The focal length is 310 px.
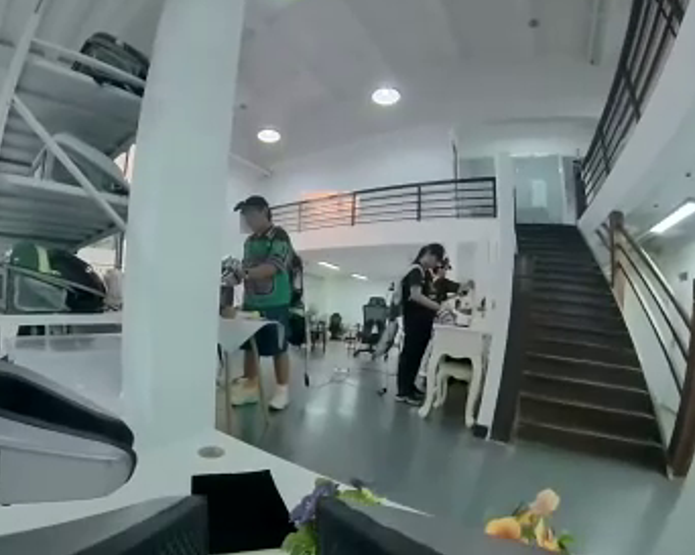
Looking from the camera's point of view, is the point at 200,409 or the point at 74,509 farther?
the point at 200,409

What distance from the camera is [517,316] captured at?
2051mm

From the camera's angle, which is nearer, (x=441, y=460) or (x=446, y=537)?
(x=446, y=537)

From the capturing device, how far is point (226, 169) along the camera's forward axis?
0.99 metres

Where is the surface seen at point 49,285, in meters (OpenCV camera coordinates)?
(-0.894, -0.026, 0.673)

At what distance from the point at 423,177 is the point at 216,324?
584.5 centimetres

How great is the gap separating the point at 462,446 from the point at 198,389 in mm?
1777

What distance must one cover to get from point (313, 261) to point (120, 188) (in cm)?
584.7

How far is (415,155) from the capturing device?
20.307ft

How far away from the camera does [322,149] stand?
697.1 centimetres

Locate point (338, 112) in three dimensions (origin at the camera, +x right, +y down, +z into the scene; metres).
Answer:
(-0.058, -3.133, 5.867)

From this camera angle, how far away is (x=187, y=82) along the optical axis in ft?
2.87

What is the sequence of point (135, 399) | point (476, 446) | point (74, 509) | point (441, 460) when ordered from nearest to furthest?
point (74, 509), point (135, 399), point (441, 460), point (476, 446)

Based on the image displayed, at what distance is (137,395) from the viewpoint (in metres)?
0.73

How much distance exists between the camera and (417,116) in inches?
231.41

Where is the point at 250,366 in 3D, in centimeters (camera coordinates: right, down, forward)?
(-65.3, 60.9, 198.7)

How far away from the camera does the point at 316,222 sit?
6865mm

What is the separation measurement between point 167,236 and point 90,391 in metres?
0.66

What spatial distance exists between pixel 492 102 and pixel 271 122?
4038mm

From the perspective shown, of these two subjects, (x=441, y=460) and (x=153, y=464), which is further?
(x=441, y=460)

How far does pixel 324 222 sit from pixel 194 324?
6.11m

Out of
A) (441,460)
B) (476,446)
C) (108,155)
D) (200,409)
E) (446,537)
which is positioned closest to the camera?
(446,537)

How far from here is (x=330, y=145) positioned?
6796 millimetres
